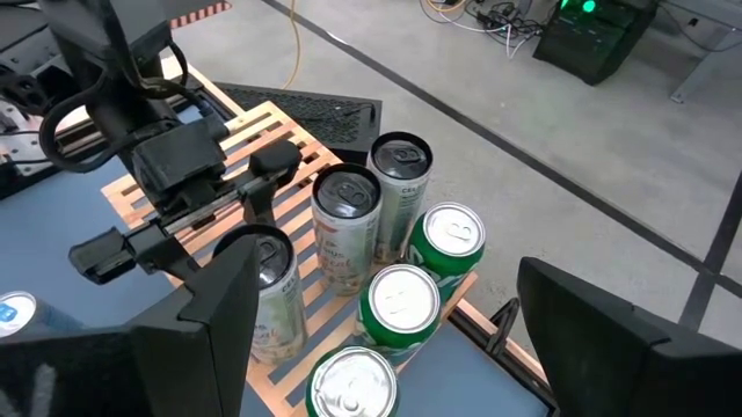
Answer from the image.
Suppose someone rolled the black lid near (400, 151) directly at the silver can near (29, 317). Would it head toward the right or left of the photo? left
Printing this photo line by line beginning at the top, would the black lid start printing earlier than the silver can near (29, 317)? yes
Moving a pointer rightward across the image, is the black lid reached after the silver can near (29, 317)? yes
